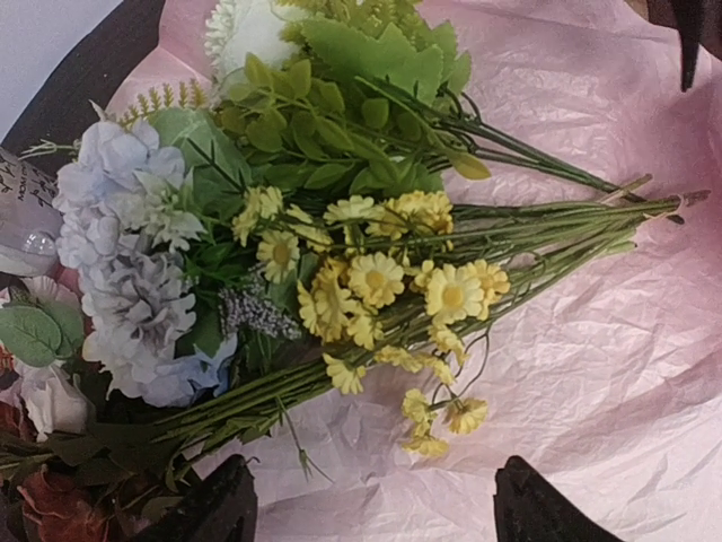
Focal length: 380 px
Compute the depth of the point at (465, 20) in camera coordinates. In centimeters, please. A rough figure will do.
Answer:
22 cm.
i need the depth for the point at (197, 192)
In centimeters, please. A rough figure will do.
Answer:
14 cm.
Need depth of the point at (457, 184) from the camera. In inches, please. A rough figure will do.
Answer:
8 in.
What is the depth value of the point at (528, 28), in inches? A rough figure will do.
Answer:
9 in.
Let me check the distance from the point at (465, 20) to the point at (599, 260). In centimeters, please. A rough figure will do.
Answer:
19 cm.
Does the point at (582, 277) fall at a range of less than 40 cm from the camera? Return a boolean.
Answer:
True
